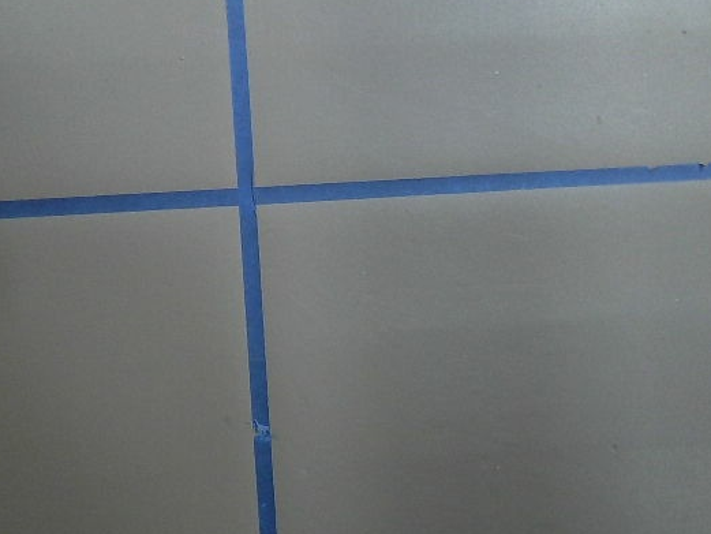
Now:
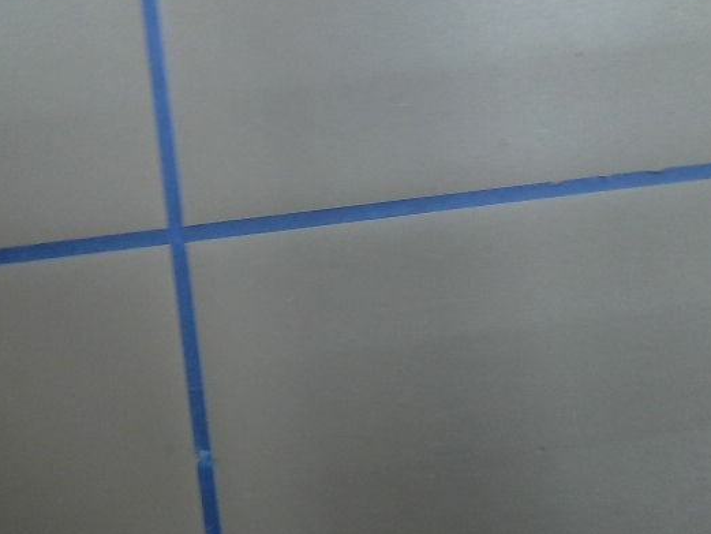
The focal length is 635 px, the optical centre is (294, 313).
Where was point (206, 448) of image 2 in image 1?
[265, 423]
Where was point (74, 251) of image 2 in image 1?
[137, 207]
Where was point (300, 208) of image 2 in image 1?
[380, 176]
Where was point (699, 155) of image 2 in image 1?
out of view
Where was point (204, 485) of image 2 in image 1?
[259, 461]
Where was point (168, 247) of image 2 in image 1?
[236, 209]
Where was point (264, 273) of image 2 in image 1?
[336, 243]
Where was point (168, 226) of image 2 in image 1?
[238, 185]
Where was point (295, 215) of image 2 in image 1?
[374, 183]
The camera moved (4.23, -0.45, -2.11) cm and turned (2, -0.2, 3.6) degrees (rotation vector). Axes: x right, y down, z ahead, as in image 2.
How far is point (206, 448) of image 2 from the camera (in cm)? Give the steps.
In image 1: (265, 423)
Lens distortion: small
With the camera's turn undone = (265, 423) rotated by (-2, 0.2, -3.6) degrees = (275, 447)
Shift in x = 275 - 206 = 69 px
Pixels from centre = 275 - 294 = -19 px
Depth = (focal length × move right - pixels from centre × move ahead) / shift = (635 × 4.23 - (-19) × (-2.11)) / 69 = (2686.05 - 40.09) / 69 = 2645.96 / 69 = 38.3 cm
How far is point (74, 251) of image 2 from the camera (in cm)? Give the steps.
In image 1: (137, 207)
Lens distortion: small
With the camera's turn undone = (137, 207) rotated by (-2, 0.2, -3.6) degrees = (135, 240)
Shift in x = 135 - 74 = 61 px
Pixels from centre = 135 - 294 = -159 px
Depth = (focal length × move right - pixels from centre × move ahead) / shift = (635 × 4.23 - (-159) × (-2.11)) / 61 = (2686.05 - 335.49) / 61 = 2350.56 / 61 = 38.5 cm
